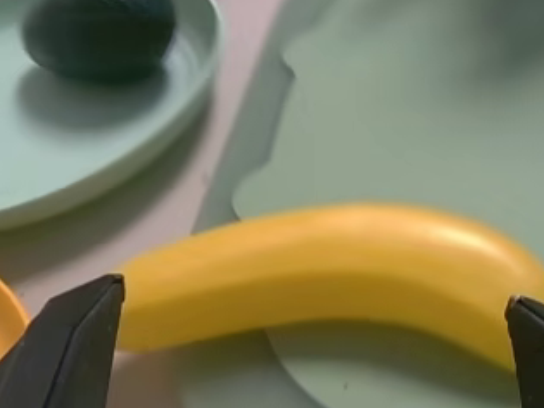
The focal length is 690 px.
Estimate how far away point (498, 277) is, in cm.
17.8
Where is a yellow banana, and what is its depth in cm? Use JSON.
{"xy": [425, 270], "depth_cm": 18.3}
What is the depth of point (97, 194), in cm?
27.0
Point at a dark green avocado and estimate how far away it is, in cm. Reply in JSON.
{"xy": [104, 25], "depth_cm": 29.9}
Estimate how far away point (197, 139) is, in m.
0.294
